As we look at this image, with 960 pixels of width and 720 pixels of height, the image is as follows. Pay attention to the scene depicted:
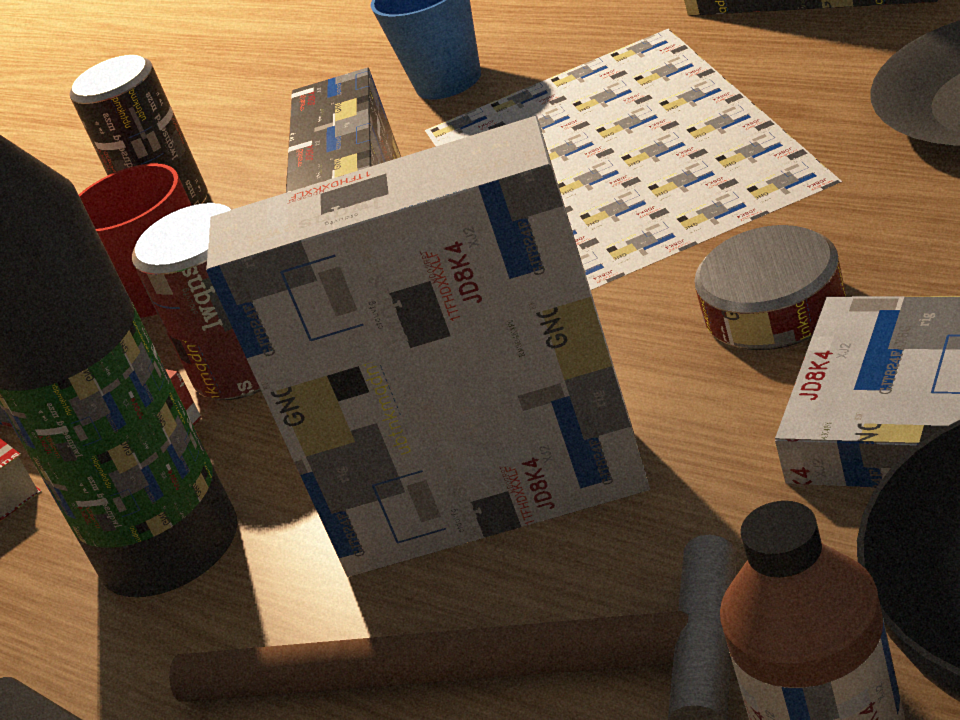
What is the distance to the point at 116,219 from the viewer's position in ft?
4.213

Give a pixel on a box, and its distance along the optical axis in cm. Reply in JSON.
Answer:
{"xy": [429, 347], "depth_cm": 87.3}

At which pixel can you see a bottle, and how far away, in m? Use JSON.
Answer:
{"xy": [806, 625], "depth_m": 0.680}

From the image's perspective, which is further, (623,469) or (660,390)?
(660,390)

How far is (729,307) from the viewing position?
3.270 ft

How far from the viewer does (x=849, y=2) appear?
1.309m

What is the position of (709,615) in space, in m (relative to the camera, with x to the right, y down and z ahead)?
(0.109, 0.121, 0.819)

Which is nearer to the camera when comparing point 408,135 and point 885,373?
point 885,373

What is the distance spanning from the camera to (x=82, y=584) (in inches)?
40.11

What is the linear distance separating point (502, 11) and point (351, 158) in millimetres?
394

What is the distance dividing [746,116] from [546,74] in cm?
20.3

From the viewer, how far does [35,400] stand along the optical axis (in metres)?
0.909

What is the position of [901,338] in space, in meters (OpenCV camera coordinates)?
(0.227, -0.012, 0.932)

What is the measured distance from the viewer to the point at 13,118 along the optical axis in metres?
1.607

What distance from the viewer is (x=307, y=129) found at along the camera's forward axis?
1196mm

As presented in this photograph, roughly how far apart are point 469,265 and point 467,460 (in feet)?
0.396

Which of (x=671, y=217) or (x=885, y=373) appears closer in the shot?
(x=885, y=373)

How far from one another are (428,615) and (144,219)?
426 millimetres

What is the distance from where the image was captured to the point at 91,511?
3.135 ft
